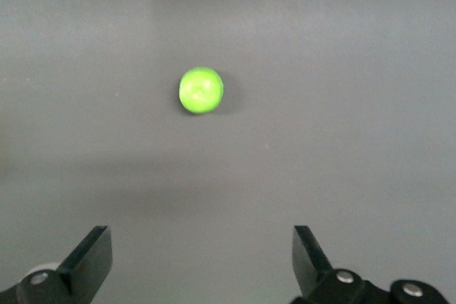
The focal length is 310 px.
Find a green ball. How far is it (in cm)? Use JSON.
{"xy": [200, 90], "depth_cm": 47.5}
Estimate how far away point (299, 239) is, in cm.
13.6
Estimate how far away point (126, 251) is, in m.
0.615
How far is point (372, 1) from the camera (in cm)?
52.1
